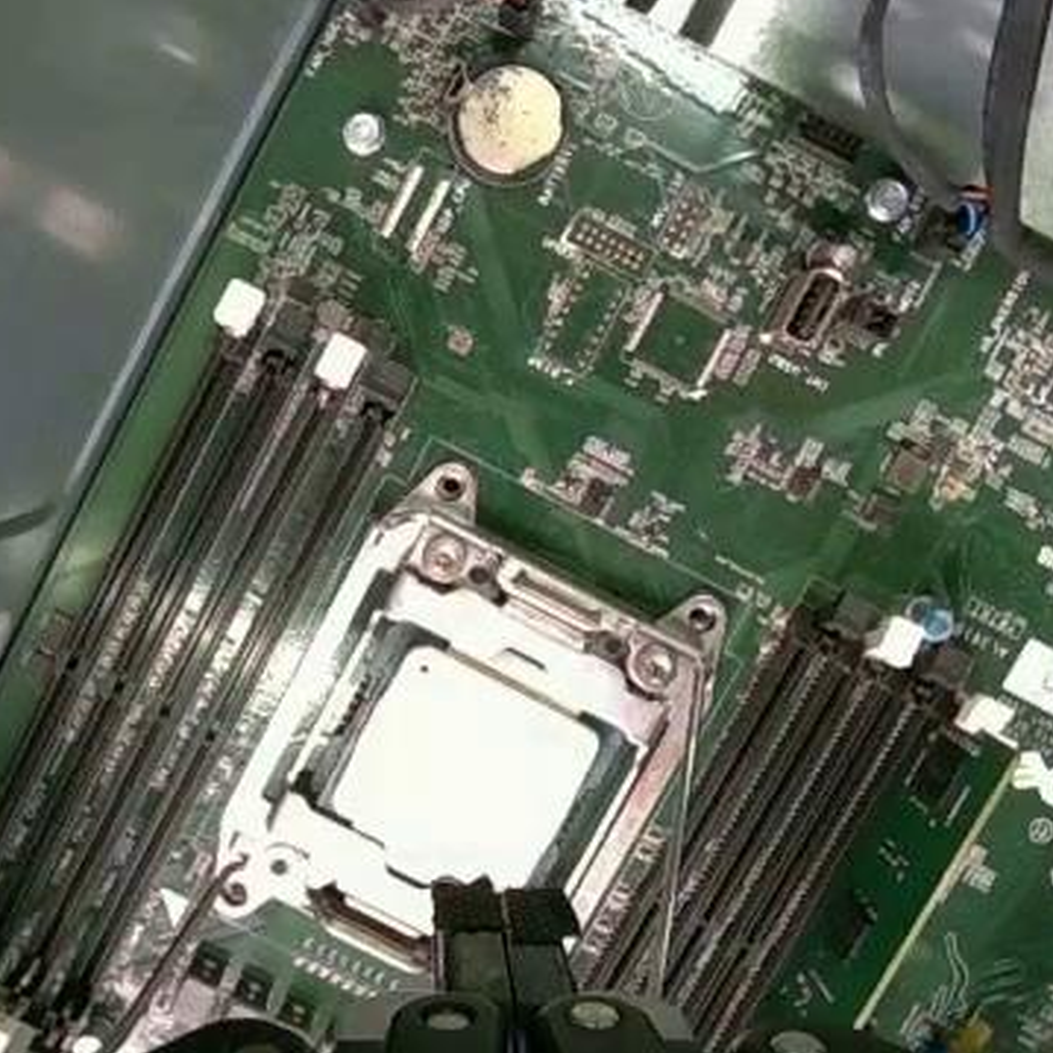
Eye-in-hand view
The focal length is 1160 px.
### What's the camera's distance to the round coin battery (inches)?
8.5 inches

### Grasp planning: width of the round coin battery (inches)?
0.8 inches

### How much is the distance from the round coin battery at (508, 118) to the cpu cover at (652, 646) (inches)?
4.1 inches

